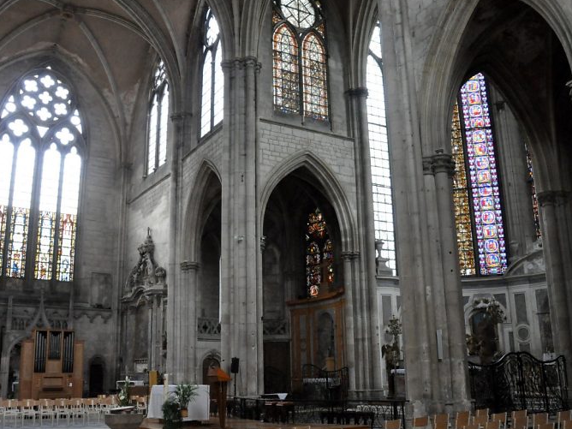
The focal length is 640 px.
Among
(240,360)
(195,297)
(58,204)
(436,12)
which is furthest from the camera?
(58,204)

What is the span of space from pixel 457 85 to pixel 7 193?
23.5 meters

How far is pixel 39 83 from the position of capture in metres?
32.6

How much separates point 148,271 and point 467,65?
18221 millimetres

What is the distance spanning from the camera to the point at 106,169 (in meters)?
33.4

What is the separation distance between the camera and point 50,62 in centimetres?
3247

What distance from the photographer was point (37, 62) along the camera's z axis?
32156 millimetres

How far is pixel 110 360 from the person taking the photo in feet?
100

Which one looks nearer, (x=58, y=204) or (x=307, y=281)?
(x=307, y=281)

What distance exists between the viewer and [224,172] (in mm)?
21713

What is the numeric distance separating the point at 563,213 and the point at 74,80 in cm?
2569

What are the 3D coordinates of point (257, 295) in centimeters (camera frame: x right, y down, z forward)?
(-92, 261, 2042)

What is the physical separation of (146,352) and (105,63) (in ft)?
47.9

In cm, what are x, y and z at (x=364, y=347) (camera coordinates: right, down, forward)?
(274, 463, 2222)

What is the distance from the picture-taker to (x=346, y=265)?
23105mm

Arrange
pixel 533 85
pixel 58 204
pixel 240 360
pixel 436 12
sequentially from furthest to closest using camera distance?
pixel 58 204 → pixel 240 360 → pixel 533 85 → pixel 436 12

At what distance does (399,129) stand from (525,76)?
508 cm

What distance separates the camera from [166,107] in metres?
30.2

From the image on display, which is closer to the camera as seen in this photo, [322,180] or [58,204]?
[322,180]

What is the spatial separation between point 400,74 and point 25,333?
21.8 metres

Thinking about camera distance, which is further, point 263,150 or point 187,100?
point 187,100

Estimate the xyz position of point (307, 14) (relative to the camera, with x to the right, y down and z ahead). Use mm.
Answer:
(872, -7994, 25288)

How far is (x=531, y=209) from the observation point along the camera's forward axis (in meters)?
24.6
